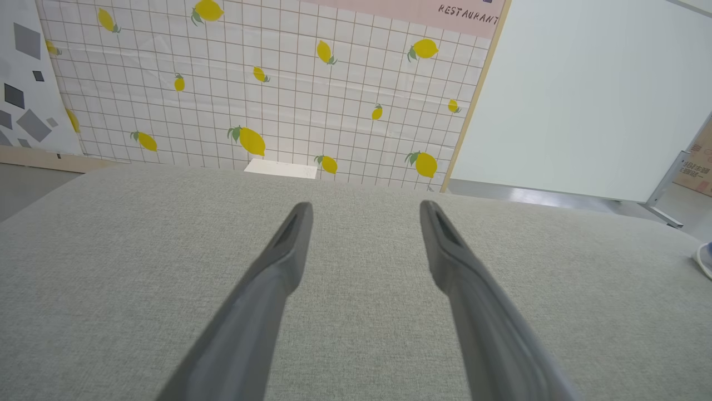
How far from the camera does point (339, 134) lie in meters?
0.869

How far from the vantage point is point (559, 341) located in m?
0.218

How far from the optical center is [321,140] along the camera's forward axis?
2.878 ft

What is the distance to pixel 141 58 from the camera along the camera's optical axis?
28.86 inches

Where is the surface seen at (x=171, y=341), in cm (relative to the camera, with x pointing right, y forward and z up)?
(-12.6, 17.9, -10.4)

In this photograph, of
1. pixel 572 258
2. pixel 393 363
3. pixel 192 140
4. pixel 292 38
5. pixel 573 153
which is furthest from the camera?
pixel 573 153

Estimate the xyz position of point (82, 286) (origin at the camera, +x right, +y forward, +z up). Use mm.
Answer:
(-217, 204, -77)

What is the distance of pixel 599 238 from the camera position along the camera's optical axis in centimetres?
38.4

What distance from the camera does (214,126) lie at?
84.2 cm

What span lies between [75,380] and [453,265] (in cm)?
23.1

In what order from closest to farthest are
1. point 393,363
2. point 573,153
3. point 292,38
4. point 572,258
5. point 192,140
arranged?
point 393,363, point 572,258, point 292,38, point 192,140, point 573,153

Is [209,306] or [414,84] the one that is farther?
[414,84]

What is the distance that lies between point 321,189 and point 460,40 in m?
0.648

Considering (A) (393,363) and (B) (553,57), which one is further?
(B) (553,57)

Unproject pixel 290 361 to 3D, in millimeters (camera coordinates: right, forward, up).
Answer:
(-44, 179, -115)

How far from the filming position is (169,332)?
18.3 cm

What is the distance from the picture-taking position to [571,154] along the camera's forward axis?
111.8 cm

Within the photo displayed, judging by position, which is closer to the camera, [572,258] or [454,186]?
[572,258]

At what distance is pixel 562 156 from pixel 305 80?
1.089m

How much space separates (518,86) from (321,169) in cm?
76.6

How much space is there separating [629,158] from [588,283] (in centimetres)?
130.1

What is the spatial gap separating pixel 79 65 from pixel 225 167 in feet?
1.582

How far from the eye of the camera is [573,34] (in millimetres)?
883
